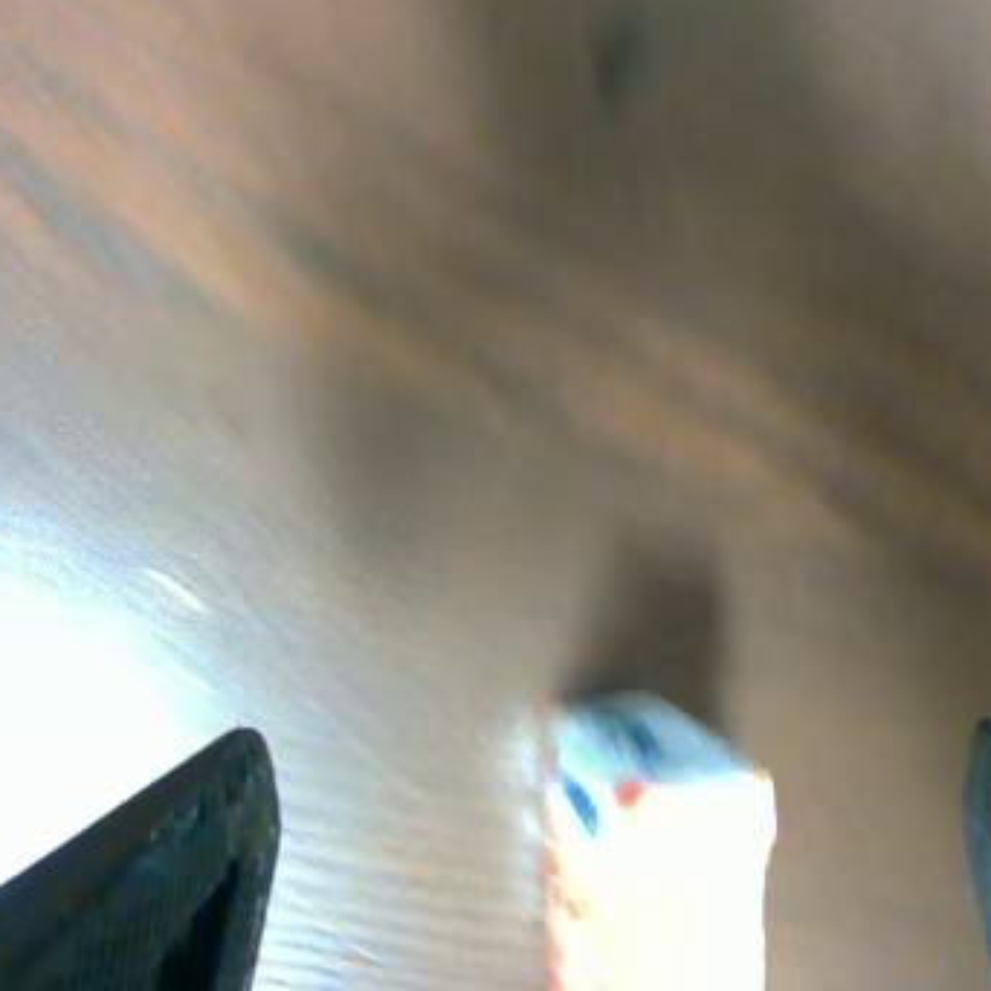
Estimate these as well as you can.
Distance from the end of the fingers to the small white-and-orange box at x=659, y=835, please. Use cm.

Approx. 6.9 cm.

